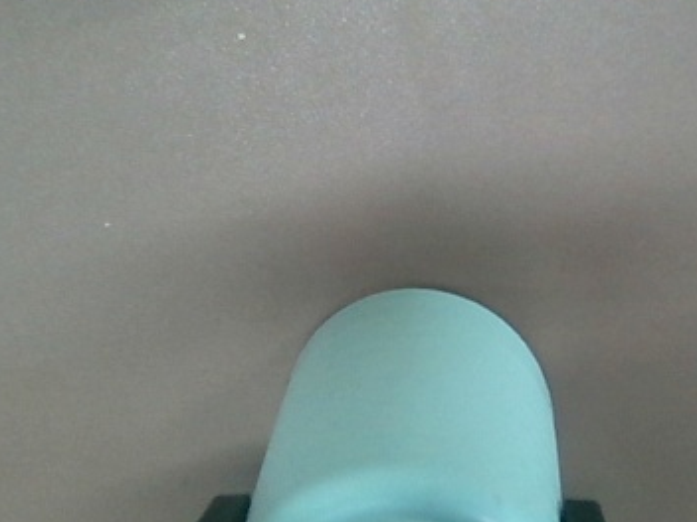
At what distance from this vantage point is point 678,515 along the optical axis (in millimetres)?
198

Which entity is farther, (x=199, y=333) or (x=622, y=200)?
(x=199, y=333)

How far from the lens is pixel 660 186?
184mm

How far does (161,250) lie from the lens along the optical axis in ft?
0.67

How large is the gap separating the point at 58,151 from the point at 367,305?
0.282 ft

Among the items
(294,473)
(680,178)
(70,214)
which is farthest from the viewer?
(70,214)

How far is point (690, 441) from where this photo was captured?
194 millimetres

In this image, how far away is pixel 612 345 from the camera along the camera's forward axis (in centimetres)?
19.3

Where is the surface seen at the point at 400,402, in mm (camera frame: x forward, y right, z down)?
(143, 10, 26)

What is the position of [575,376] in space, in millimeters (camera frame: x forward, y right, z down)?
(195, 60, 30)

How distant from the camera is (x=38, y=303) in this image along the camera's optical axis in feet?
0.69

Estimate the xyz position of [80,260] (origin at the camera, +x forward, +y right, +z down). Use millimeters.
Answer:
(207, -67, 0)

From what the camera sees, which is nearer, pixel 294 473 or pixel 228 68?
pixel 294 473

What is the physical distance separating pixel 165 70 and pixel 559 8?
0.319 ft

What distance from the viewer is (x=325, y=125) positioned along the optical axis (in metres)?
0.19

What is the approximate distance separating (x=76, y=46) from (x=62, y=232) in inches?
1.82

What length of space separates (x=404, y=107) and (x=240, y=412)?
0.09 meters

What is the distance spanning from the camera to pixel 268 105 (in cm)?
19.3

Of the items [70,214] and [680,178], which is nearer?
[680,178]

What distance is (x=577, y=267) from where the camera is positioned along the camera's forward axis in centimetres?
19.0

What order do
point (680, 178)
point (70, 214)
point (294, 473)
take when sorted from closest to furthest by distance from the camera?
point (294, 473) → point (680, 178) → point (70, 214)

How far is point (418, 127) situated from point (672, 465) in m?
0.11

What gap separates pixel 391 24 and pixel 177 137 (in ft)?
0.20
